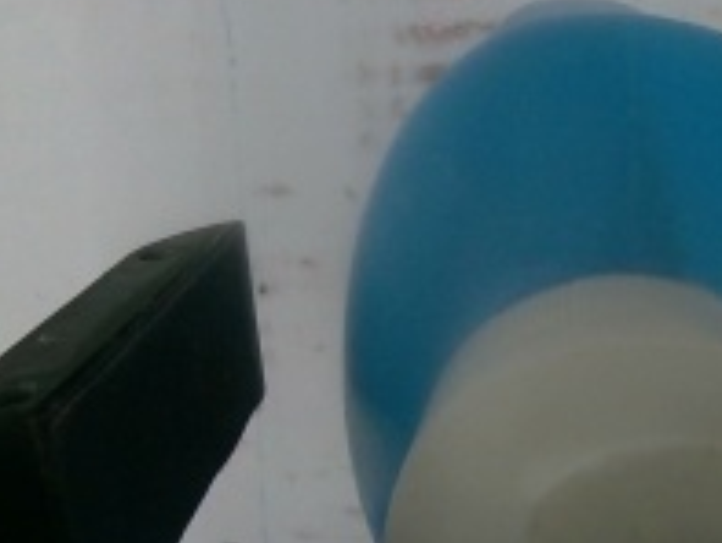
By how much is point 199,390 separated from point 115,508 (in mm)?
17

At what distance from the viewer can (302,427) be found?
0.876 ft

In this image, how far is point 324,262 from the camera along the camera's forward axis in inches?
9.74

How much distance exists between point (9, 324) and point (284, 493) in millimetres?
101

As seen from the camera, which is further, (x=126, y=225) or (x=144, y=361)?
(x=126, y=225)

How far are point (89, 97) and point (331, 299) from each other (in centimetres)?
9.1

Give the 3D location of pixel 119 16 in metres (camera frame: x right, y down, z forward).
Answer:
(-0.067, -0.072, 0.237)

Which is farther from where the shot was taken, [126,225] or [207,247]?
[126,225]

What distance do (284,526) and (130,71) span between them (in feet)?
0.500

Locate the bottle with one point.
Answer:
[610, 317]

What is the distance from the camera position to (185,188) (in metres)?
0.249

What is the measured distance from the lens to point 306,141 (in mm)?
237

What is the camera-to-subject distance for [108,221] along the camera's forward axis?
25.8 centimetres

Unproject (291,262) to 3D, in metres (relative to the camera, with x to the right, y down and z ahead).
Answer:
(-0.020, -0.003, 0.250)

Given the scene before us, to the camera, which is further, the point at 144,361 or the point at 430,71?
the point at 430,71

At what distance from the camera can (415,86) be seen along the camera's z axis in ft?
0.736

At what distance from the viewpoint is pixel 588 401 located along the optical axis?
0.141ft

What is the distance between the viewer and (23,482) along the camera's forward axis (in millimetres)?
67
